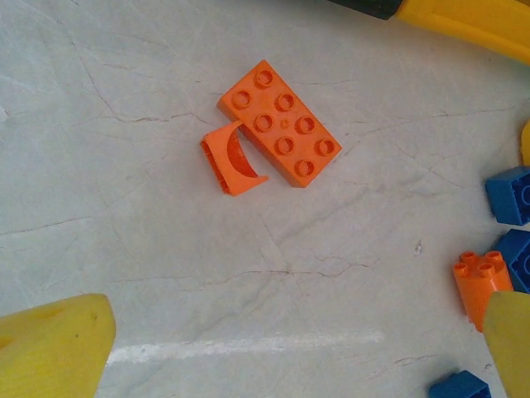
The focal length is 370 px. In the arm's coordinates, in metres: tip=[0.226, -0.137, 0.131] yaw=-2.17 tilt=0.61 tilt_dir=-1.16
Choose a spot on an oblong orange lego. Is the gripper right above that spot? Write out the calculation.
Oblong orange lego: pixel (282, 125)
Spot straight below the gripper: (222, 249)
Gap right in the picture ~ 0.027 m
Gap up in the picture ~ 0.065 m
Picture right, in the arm's axes = (cos(yaw), sin(yaw)) = (cos(-2.17), sin(-2.17)) = (-0.564, -0.826)
Picture up, in the arm's axes = (-sin(yaw), cos(yaw)) = (0.826, -0.564)
Move = gap right * picture right + gap up * picture up = 0.027 * (-0.564, -0.826) + 0.065 * (0.826, -0.564) = (0.038, -0.059) m
New position = tip + move = (0.226, -0.137) + (0.038, -0.059) = (0.264, -0.196) m
Length of the move = sqrt(0.038**2 + (-0.059)**2) = 0.070 m
Lined up (within 0.02 m)? 0.070 >= 0.02, so no
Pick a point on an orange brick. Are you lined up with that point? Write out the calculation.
Orange brick: pixel (482, 277)
Spot straight below the gripper: (222, 249)
Gap right in the picture ~ 0.153 m
Gap up in the picture ~ -0.022 m
Picture right, in the arm's axes = (cos(yaw), sin(yaw)) = (cos(-2.17), sin(-2.17)) = (-0.564, -0.826)
Picture up, in the arm's axes = (-sin(yaw), cos(yaw)) = (0.826, -0.564)
Move = gap right * picture right + gap up * picture up = 0.153 * (-0.564, -0.826) + (-0.022) * (0.826, -0.564) = (-0.104, -0.114) m
New position = tip + move = (0.226, -0.137) + (-0.104, -0.114) = (0.122, -0.251) m
Length of the move = sqrt((-0.104)**2 + (-0.114)**2) = 0.154 m
Lined up (within 0.02 m)? 0.154 >= 0.02, so no
